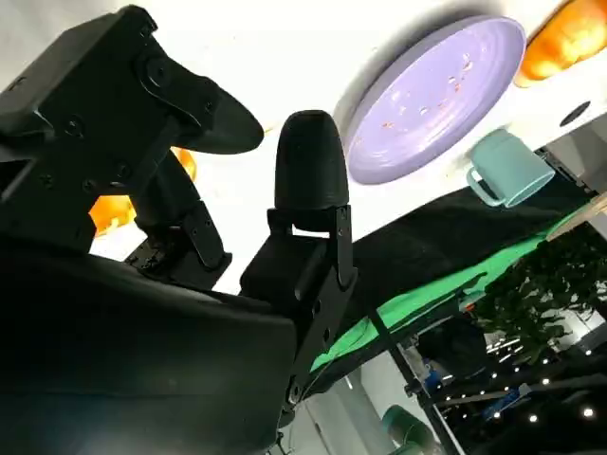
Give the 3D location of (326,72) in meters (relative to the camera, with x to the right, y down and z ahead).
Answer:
(0.017, -0.118, 0.274)

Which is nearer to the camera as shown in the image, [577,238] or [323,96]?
[323,96]

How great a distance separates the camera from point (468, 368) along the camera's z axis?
9.187 ft

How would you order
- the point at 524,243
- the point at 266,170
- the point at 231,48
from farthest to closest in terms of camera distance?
the point at 524,243 > the point at 266,170 > the point at 231,48

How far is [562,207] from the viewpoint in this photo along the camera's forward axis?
0.97 metres

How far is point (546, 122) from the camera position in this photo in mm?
606

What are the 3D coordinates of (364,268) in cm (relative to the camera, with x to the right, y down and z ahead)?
(14.2, 8.8, 87.6)

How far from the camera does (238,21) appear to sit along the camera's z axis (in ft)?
0.69

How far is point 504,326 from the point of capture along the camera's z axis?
12.551 ft

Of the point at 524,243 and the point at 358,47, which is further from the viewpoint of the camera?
the point at 524,243

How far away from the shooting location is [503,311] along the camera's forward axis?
3734mm

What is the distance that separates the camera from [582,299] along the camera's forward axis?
3251 mm

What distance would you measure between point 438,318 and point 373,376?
741mm

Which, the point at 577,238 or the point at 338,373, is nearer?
the point at 338,373

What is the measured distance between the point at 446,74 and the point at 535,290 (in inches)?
153.11

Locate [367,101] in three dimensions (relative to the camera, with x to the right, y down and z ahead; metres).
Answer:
(0.052, -0.107, 0.305)

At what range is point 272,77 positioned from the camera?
0.833 feet

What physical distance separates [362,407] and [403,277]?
54.42 inches

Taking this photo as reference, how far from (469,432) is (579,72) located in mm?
5216

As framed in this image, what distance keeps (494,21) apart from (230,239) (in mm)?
314

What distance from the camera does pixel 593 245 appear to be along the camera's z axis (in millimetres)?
3155

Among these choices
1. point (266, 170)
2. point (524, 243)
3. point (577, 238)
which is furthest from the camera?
point (577, 238)

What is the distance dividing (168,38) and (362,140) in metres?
0.21
